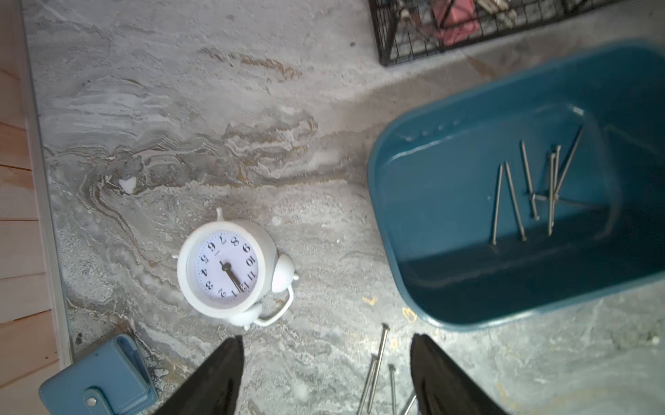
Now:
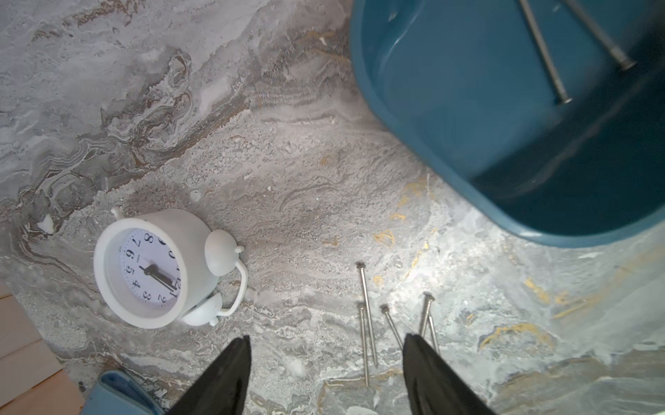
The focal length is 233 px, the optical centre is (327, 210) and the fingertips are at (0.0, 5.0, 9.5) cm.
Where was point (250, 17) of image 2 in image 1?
[372, 124]
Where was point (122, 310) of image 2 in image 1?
[188, 290]
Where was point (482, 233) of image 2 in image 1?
[477, 337]
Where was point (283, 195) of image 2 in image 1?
[346, 250]
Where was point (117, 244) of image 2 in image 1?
[207, 235]
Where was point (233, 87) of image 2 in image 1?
[341, 161]
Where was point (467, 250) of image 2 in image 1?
[464, 346]
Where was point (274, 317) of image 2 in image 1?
[299, 341]
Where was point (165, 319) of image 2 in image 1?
[220, 312]
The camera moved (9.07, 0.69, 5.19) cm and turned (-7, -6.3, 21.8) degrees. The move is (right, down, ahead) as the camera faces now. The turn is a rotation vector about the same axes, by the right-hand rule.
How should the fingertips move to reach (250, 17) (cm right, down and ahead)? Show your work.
In image 1: (372, 124)
Lens distortion: small
With the camera's turn undone = (372, 124) rotated by (7, 6.3, -21.8) degrees = (358, 72)
Shift in x = 358 − 250 = 108 px
Pixels from centre = 358 − 327 = 31 px
Depth = (focal length × move right − pixels from centre × move ahead) / shift = (233 × 9.07 − 31 × 5.19) / 108 = (2113.31 − 160.89) / 108 = 1952.42 / 108 = 18.1 cm
Right of the camera ≈ -6.0 cm
Down from the camera ≈ -14.1 cm
Offset = (right, down, depth) − fingertips = (-6.0, -14.1, 18.1) − (0.0, 5.0, 9.5) = (-6.0, -19.1, 8.6) cm
Between the fingers? no
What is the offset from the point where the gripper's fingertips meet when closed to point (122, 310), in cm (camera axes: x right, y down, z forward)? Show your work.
In image 1: (188, 290)
Lens distortion: small
With the camera's turn undone = (188, 290) rotated by (7, 6.3, -21.8) degrees = (255, 294)
Shift in x = 255 − 122 = 133 px
Pixels from centre = 255 − 327 = -72 px
Depth = (focal length × move right − pixels from centre × move ahead) / shift = (233 × 9.07 − (-72) × 5.19) / 133 = (2113.31 − (-373.68)) / 133 = 2486.99 / 133 = 18.7 cm
Right of the camera ≈ -16.6 cm
Down from the camera ≈ 7.5 cm
Offset = (right, down, depth) − fingertips = (-16.6, 7.5, 18.7) − (0.0, 5.0, 9.5) = (-16.6, 2.5, 9.2) cm
Between the fingers? no
